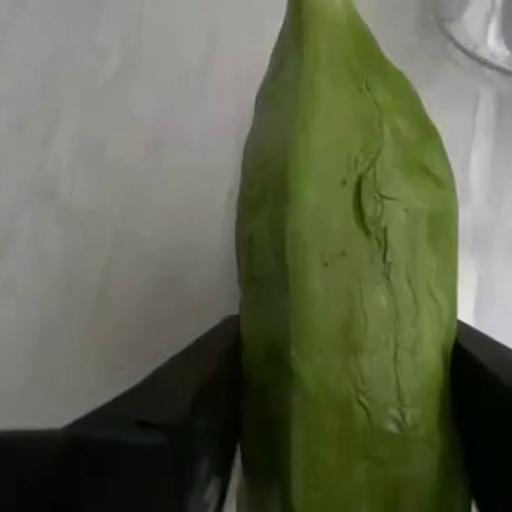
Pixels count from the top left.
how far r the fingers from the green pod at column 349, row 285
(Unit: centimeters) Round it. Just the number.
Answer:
3
